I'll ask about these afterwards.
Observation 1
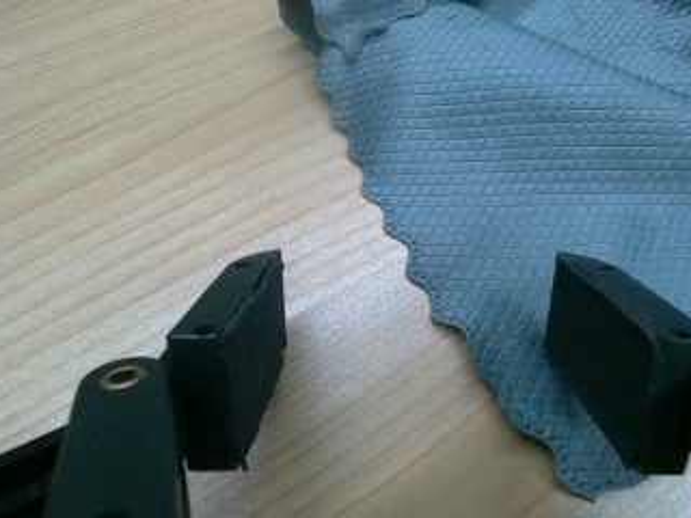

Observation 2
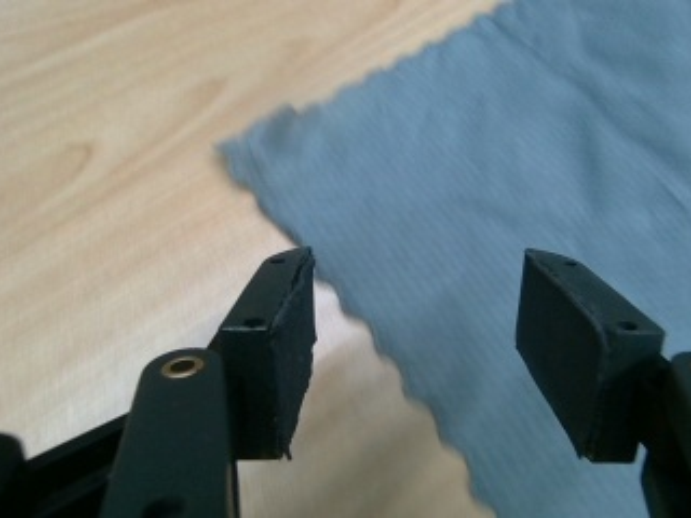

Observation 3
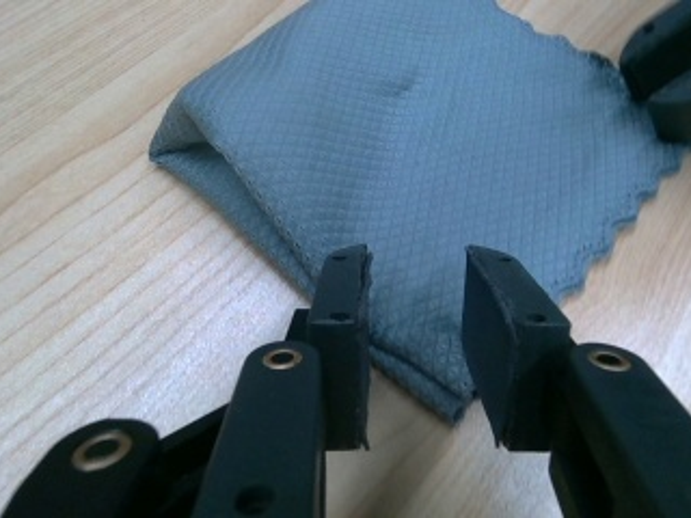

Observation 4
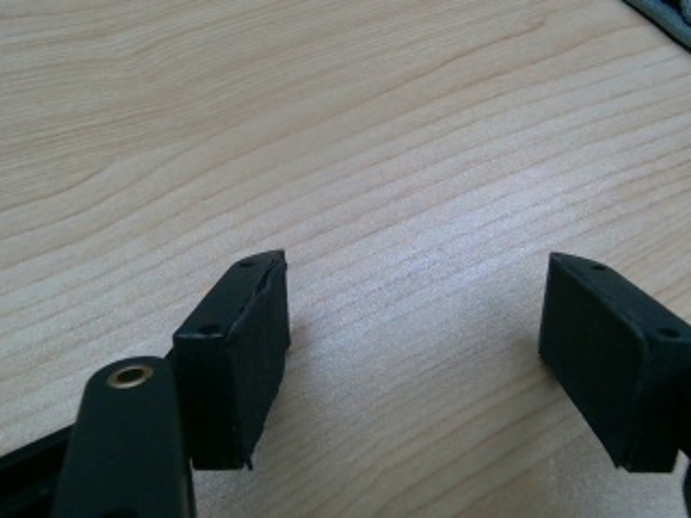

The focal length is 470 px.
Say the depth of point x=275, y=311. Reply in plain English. 8.6 cm.
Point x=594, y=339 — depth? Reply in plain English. It's about 7.3 cm away.
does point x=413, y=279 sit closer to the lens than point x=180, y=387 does No.
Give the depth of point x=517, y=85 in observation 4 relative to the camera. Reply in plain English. Roughly 15.1 cm.
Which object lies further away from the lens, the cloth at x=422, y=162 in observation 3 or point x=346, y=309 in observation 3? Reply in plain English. Looks like the cloth at x=422, y=162 in observation 3.
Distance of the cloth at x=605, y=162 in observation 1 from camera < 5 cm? No.
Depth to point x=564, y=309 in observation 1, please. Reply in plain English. Its depth is about 8.3 cm.
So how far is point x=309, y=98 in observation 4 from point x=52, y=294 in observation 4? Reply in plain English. That's roughly 9.1 cm.
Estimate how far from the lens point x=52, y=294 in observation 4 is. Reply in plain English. About 11.8 cm from the camera.
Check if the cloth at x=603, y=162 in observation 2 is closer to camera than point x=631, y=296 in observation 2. No.
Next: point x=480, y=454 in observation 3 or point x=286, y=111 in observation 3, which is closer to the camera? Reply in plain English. Point x=480, y=454 in observation 3 is closer to the camera.
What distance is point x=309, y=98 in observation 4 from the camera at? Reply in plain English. It's roughly 15.1 cm from the lens.
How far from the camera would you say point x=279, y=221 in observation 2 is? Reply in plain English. I'd estimate 14.3 cm.
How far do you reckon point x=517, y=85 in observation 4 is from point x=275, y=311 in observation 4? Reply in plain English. Approximately 11.6 cm.
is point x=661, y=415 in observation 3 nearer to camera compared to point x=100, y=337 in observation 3 Yes.
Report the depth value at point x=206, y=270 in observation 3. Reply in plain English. 12.2 cm, roughly.
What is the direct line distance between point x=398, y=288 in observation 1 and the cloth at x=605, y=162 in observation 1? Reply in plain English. ~5.7 cm
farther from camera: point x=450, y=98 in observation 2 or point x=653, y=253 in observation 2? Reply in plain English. Point x=450, y=98 in observation 2 lies farther out.
